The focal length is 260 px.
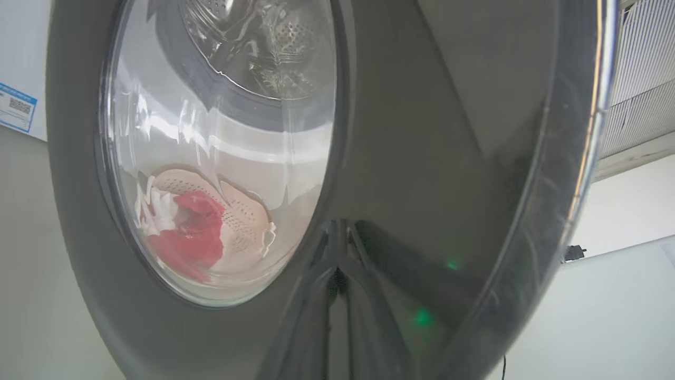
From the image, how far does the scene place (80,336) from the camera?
0.431 m

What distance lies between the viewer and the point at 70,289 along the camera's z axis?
44.4 cm

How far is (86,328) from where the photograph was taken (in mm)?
442
